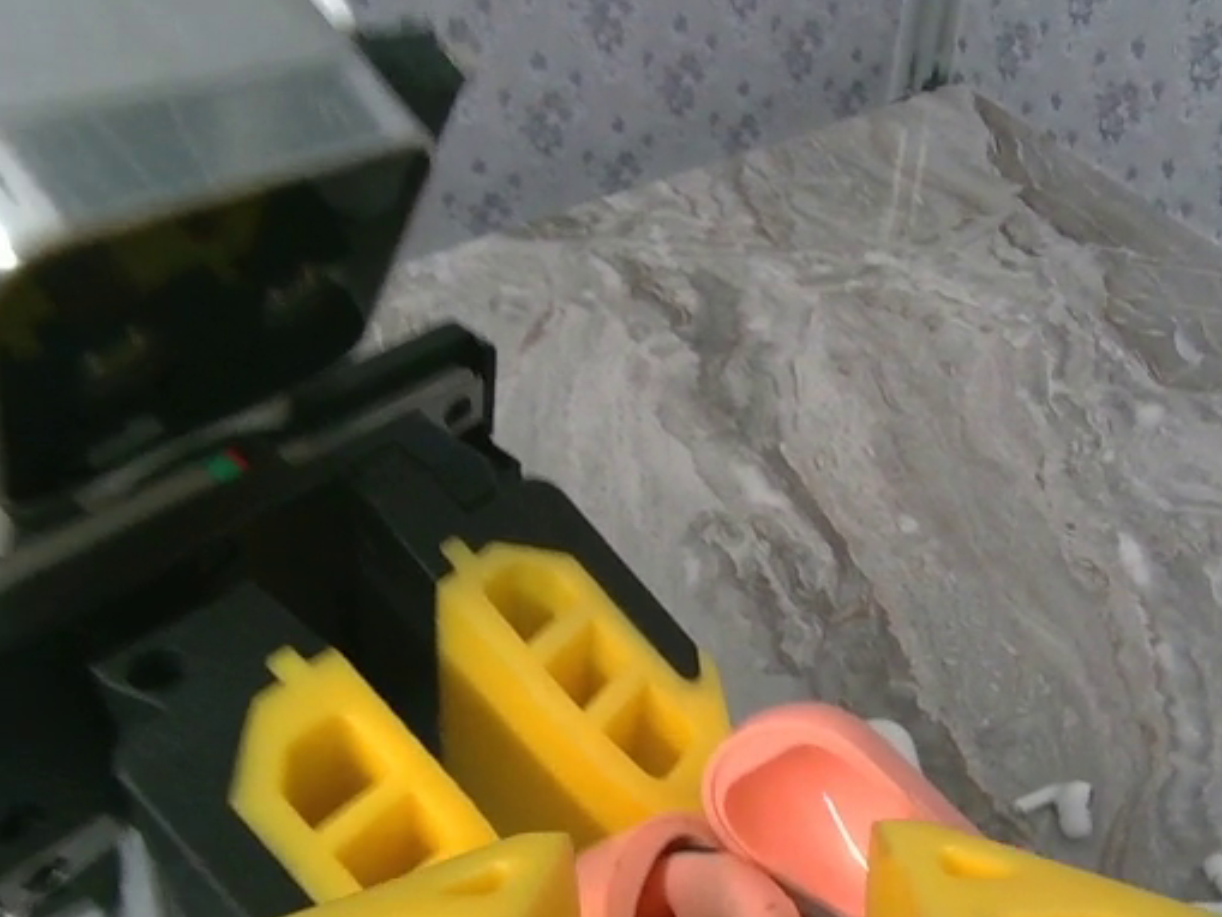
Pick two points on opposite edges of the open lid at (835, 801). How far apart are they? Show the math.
Actual span: about 2.1 cm
Edge pixels: (767, 870), (892, 744)
Apparent span = sqrt((892 - 767)^2 + (870 - 744)^2) = 177 px
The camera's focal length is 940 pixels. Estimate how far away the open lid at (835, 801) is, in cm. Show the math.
Distance = focal length * actual span / apparent span = 940 * 2.1 / 177 = 11.2 cm
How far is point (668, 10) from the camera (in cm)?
69.2
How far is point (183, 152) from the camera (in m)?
0.070
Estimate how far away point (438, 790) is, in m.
0.110
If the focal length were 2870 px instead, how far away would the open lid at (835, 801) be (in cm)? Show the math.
Distance = focal length * actual span / apparent span = 2870 * 2.1 / 177 = 34.1 cm
